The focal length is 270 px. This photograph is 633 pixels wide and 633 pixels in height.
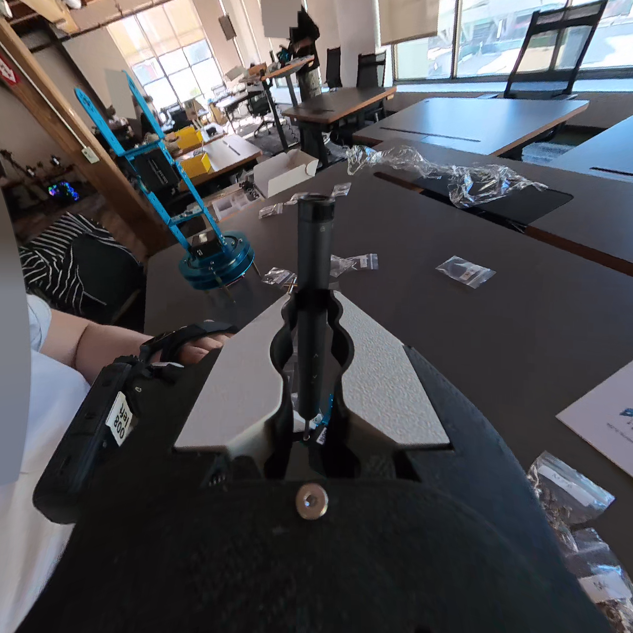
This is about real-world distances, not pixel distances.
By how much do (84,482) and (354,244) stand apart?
0.437 metres

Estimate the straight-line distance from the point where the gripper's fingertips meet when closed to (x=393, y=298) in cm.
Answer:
23.5

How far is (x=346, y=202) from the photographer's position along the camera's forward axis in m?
0.581

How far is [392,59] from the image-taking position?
406.6 centimetres

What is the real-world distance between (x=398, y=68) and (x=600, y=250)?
5466mm

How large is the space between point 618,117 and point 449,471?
11.801 ft

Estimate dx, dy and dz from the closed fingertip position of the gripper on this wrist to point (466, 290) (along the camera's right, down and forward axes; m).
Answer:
(0.192, -0.019, 0.185)

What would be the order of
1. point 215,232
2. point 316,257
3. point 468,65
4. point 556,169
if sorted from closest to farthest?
point 316,257
point 215,232
point 556,169
point 468,65

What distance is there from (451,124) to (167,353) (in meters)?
2.164

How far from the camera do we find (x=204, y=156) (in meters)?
2.209

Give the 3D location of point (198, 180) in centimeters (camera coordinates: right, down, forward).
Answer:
(-96.2, -111.0, 217.3)

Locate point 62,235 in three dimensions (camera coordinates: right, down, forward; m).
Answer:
(-1.437, -0.458, 1.504)

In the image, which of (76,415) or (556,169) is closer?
(76,415)

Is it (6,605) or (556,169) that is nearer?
(6,605)

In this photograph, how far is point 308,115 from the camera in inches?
103.92

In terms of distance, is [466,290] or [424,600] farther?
[466,290]

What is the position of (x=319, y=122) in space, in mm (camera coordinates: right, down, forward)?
(29, -1783, 2437)

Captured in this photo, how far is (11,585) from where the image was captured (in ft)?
0.612

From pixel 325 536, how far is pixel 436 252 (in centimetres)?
42.0

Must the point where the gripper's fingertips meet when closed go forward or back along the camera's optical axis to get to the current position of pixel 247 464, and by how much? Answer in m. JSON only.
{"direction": "back", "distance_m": 0.094}

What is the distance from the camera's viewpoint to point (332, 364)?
322mm

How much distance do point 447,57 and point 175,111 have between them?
4.201m

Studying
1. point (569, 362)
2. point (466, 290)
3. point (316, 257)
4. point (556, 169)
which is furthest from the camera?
point (556, 169)

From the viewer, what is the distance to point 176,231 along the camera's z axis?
39.5 centimetres

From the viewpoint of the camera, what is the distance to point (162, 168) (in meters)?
0.333

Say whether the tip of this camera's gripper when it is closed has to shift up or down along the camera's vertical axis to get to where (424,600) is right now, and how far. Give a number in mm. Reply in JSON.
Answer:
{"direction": "down", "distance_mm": 55}

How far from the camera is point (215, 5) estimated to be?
4.919 m
